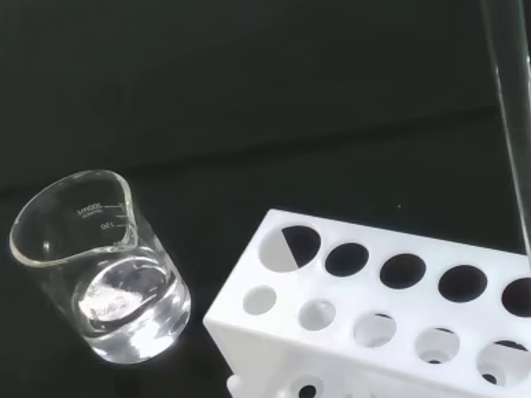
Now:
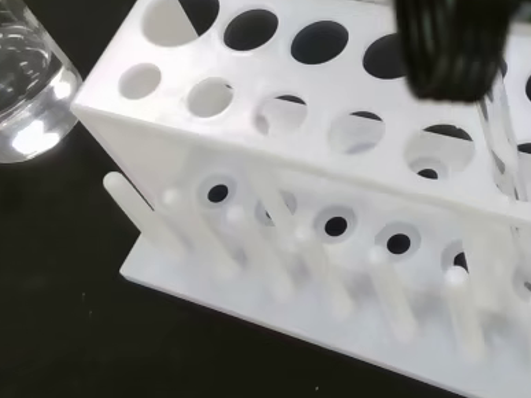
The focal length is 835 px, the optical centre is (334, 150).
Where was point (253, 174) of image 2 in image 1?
[349, 379]
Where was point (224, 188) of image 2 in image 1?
[312, 388]
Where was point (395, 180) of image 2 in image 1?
[467, 384]
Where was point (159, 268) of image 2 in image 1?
out of view
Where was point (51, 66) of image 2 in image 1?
[168, 282]
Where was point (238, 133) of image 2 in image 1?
[340, 344]
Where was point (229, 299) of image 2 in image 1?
out of view
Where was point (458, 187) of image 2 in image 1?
[522, 392]
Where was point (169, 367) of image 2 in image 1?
out of view
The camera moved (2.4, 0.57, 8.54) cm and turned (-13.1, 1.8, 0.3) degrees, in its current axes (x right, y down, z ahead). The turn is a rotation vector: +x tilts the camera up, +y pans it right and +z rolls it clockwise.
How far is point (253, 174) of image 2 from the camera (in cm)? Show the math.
In image 1: (349, 379)
Lens distortion: small
Corrected for the turn = (349, 379) rotated by (13.1, -1.8, -0.3) degrees = (323, 183)
Parallax in x = 323 − 253 = 70 px
Pixels from centre = 323 − 334 = -11 px
Depth = (focal length × move right − pixels from centre × move ahead) / parallax = (835 × 2.4 − (-11) × 8.54) / 70 = (2004 − (-93.94)) / 70 = 2097.94 / 70 = 30.0 cm
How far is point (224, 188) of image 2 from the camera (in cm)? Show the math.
In image 1: (312, 388)
Lens distortion: small
Corrected for the turn = (312, 388) rotated by (13.1, -1.8, -0.3) degrees = (288, 191)
Parallax in x = 288 − 224 = 64 px
Pixels from centre = 288 − 334 = -46 px
Depth = (focal length × move right − pixels from centre × move ahead) / parallax = (835 × 2.4 − (-46) × 8.54) / 64 = (2004 − (-392.84)) / 64 = 2396.84 / 64 = 37.5 cm
